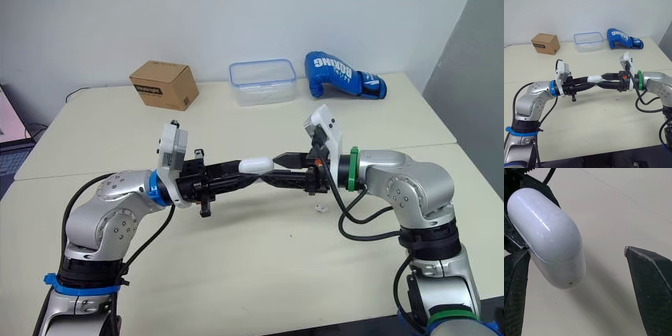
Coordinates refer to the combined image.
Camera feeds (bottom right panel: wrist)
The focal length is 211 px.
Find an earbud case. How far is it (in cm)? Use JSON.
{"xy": [545, 236], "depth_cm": 8.5}
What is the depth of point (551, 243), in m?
0.08
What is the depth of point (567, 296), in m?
0.27
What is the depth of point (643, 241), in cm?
30.4
